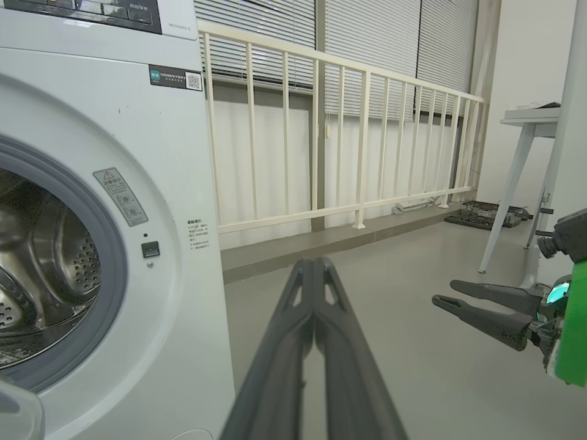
The white railing @ [322, 140] lies at roughly 154.8 centimeters from the camera.
Pixel [432, 362] lies at roughly 81.2 centimeters from the camera.
Pixel [419, 284] lies at roughly 125.9 centimeters from the camera.
Pixel [501, 396] lies at roughly 68.3 centimeters from the camera.
Pixel [437, 68] lies at roughly 183.8 centimeters from the camera.
Pixel [500, 264] lies at roughly 146.4 centimeters from the camera.
Pixel [38, 118] sits 33.2 centimeters from the camera.
The camera's distance to pixel [531, 376] comes out to 73.6 centimeters.
